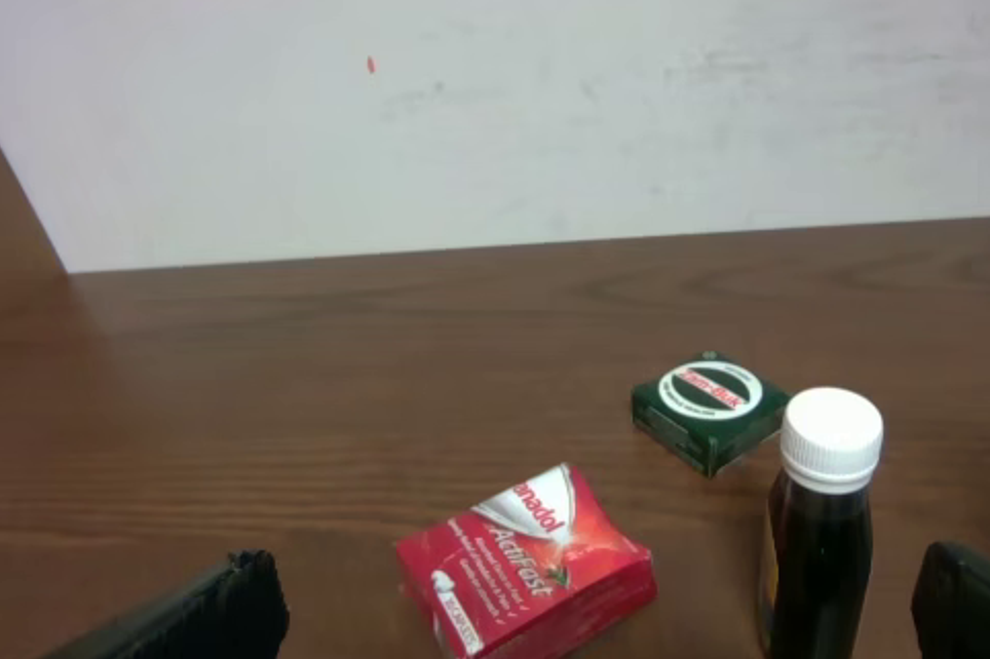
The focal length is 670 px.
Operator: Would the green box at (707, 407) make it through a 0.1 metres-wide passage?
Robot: yes
